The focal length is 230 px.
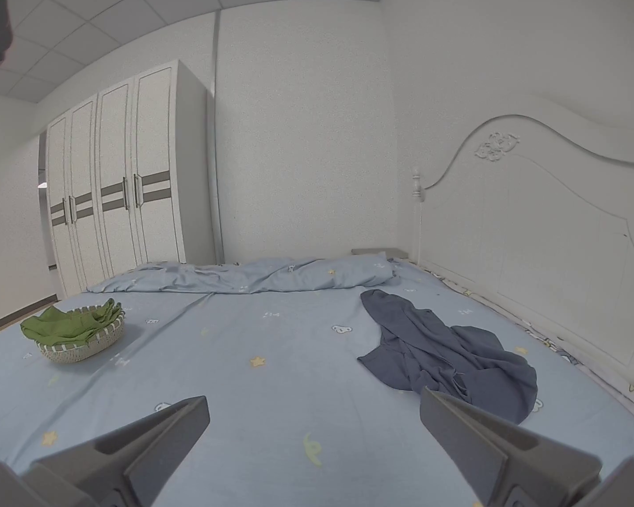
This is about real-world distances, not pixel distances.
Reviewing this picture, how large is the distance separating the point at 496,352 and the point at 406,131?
1643mm

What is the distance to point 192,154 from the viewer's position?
5.133 ft

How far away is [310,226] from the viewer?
1.939m

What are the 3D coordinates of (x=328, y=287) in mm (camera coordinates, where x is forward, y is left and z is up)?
(917, -48, -138)

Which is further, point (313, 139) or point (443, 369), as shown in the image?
point (313, 139)

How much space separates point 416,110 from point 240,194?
4.806ft

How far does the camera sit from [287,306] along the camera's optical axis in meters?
0.737

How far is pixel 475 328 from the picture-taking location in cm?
46.5

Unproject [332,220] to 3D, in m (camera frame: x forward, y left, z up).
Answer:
(1.931, -0.132, 0.276)

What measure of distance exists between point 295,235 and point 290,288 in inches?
42.99

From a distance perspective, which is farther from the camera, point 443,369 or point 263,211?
point 263,211

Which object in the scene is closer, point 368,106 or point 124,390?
point 124,390

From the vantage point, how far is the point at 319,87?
5.751ft

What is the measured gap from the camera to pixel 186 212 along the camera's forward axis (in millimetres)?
1489

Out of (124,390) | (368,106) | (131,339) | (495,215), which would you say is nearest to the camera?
(124,390)

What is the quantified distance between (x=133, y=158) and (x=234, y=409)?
1830mm

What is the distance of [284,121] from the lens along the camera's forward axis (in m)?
1.803

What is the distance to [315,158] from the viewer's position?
1858 mm

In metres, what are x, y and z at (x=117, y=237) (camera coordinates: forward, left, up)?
(1.407, 1.522, 0.174)

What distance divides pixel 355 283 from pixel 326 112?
157.0cm

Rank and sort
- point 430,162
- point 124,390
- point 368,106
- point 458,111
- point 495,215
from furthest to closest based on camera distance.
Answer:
point 368,106
point 430,162
point 458,111
point 495,215
point 124,390

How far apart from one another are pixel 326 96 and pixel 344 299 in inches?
70.27

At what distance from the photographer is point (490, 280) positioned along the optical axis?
0.706 meters
